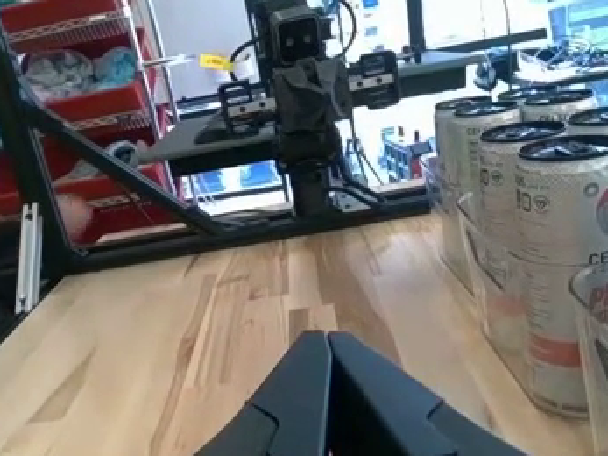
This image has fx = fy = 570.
Q: Work out how far the surface at (204, 139) is from the camera's viewpoint. [centimetres] No need to be exact. Return JSON.
A: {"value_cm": 130}
Q: Depth of the surface at (207, 158) from the viewer, in centimetres? No need to be exact. Return JSON.
A: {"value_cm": 127}
Q: From this vantage point, how far off is the surface at (98, 28), in centimetres? No need to be exact. Return JSON.
A: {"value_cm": 226}
Q: Under 100 cm from the camera, the surface at (179, 328)? Return JSON.
A: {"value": true}
